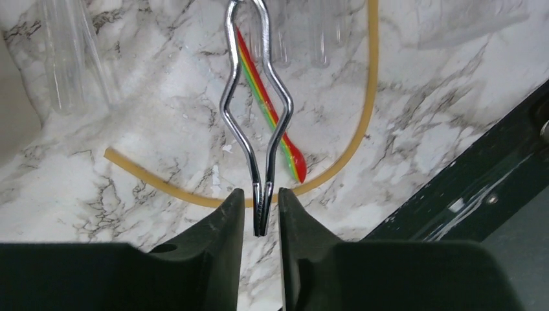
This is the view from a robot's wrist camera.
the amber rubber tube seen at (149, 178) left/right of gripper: left
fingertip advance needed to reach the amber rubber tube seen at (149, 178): 59 millimeters
